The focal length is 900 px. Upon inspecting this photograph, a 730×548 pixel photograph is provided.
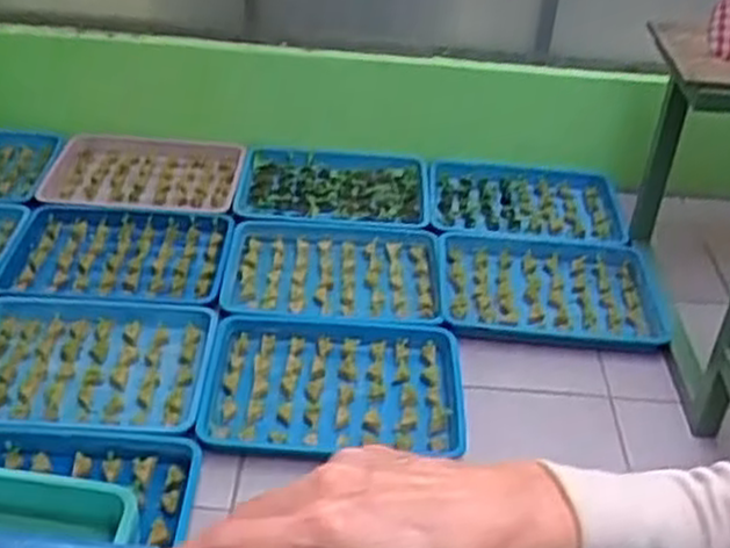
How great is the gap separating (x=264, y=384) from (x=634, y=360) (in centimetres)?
64.0

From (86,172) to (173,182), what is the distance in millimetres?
192

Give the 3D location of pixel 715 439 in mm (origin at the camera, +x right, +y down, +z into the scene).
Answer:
(553, 261, 1439)

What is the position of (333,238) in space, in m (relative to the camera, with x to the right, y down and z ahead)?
(-0.063, -0.071, 1.798)

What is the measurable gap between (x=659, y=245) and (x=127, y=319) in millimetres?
1039

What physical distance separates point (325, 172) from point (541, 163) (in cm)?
47.7

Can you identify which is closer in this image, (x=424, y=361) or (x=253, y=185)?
(x=424, y=361)

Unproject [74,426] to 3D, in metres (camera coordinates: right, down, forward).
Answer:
(-0.418, 0.220, 1.289)

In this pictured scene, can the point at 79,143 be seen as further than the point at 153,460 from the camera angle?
Yes

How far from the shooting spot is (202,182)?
1964mm

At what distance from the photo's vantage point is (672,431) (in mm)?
1445

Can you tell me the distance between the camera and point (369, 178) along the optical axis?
2001 millimetres

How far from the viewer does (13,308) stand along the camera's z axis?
61.17 inches

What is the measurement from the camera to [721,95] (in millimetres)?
1517

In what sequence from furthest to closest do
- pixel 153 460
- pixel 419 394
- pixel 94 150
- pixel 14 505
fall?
pixel 94 150 → pixel 419 394 → pixel 153 460 → pixel 14 505

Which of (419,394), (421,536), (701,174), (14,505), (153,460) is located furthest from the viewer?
(701,174)

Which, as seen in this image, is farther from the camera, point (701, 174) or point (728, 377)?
point (701, 174)

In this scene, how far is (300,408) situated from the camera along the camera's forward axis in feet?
4.69

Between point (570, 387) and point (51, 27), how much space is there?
1315 millimetres

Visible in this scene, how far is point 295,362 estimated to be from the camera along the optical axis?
4.925 feet

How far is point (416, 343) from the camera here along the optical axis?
1.54m

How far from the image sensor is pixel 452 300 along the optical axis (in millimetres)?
1624

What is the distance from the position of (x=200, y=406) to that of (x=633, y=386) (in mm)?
711
